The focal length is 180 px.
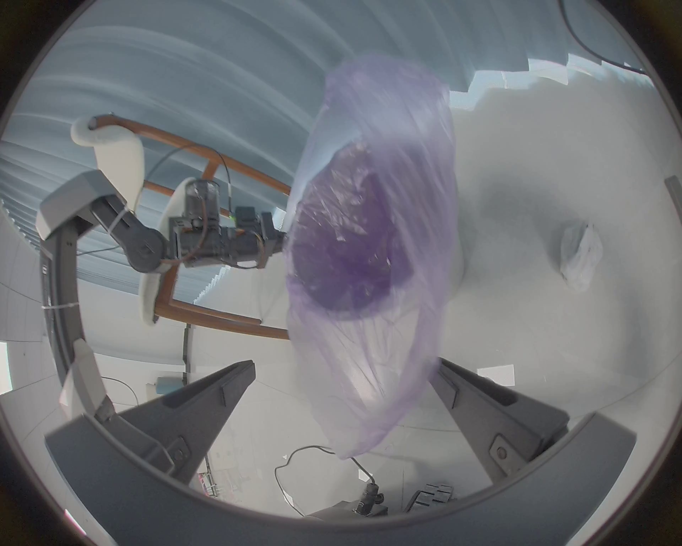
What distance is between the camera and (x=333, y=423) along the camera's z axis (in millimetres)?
411

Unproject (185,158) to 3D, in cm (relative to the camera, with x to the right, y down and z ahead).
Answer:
(-53.3, -39.8, 44.9)

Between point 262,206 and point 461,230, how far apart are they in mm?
791

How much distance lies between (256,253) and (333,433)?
0.495 m

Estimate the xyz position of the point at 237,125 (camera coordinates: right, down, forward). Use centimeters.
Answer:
(-30.6, -44.0, 40.8)

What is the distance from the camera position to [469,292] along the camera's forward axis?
0.288 meters

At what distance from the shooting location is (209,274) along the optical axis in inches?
59.94

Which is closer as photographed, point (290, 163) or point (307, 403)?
point (307, 403)

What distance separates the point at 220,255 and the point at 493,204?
510 millimetres

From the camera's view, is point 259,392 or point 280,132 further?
point 259,392

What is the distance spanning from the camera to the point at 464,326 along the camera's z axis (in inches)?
11.00

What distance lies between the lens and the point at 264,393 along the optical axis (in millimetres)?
664

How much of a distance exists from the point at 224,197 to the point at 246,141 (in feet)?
1.033

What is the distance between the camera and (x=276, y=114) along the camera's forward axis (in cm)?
44.1

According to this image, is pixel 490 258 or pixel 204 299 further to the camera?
pixel 204 299

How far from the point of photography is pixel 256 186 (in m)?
0.649

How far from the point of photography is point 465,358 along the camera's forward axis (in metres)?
0.263

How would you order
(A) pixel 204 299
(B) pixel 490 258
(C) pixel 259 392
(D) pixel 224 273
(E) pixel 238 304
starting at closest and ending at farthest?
(B) pixel 490 258
(C) pixel 259 392
(E) pixel 238 304
(D) pixel 224 273
(A) pixel 204 299

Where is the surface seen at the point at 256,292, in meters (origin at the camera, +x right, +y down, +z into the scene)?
(-0.419, 0.095, 0.872)

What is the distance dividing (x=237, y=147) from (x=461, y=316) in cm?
76.5

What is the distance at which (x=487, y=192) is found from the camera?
28.8 centimetres

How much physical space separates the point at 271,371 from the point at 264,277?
0.430m

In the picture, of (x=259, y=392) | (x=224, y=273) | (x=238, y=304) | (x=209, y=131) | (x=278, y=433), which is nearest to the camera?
(x=209, y=131)
